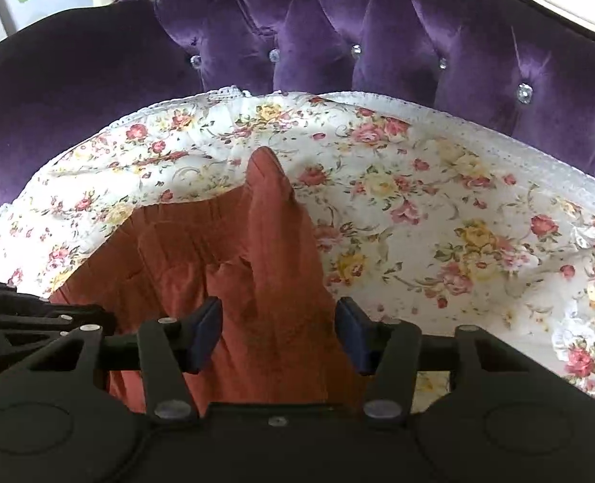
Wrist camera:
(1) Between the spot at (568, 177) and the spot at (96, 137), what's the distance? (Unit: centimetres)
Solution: 50.1 centimetres
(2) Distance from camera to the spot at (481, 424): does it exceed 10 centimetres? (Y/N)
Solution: N
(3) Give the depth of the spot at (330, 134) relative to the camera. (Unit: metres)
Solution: 0.334 metres
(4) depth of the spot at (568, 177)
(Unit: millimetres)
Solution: 248 millimetres
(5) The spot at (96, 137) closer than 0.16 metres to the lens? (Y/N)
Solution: N
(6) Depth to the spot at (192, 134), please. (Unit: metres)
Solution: 0.358 metres
